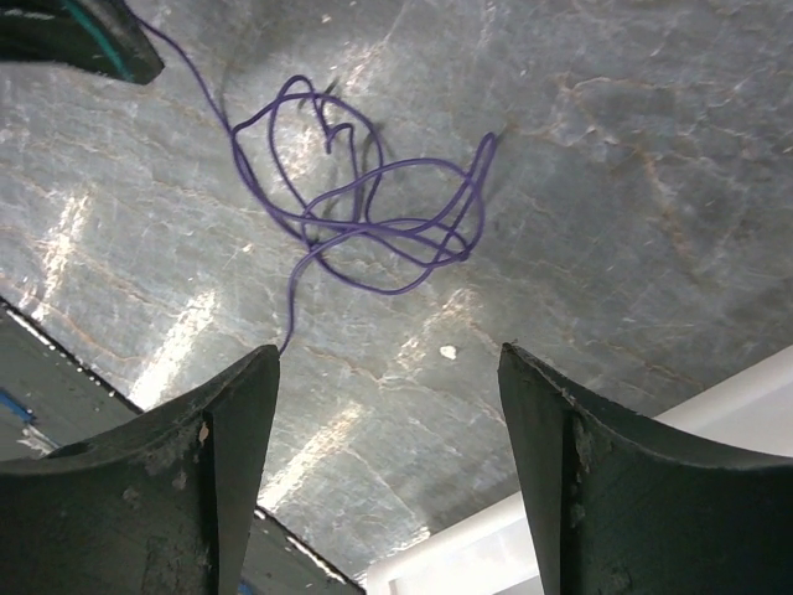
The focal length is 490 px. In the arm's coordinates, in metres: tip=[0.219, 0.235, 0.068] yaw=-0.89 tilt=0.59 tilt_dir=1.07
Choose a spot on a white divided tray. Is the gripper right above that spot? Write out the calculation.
White divided tray: pixel (483, 557)
Spot straight below the gripper: (420, 297)
Offset right in the picture ≈ 0.033 m
Offset up in the picture ≈ -0.096 m
Picture right, in the arm's axes = (cos(yaw), sin(yaw)) = (cos(-0.89), sin(-0.89)) = (0.629, -0.777)
Picture up, in the arm's axes = (-sin(yaw), cos(yaw)) = (0.777, 0.629)
Move = offset right × picture right + offset up × picture up = 0.033 × (0.629, -0.777) + (-0.096) × (0.777, 0.629) = (-0.054, -0.086) m
New position = tip + move = (0.219, 0.235) + (-0.054, -0.086) = (0.165, 0.149) m
Length of the move = √((-0.054)² + (-0.086)²) = 0.102 m
Lined up (within 0.02 m)? 0.102 ≥ 0.02, so no
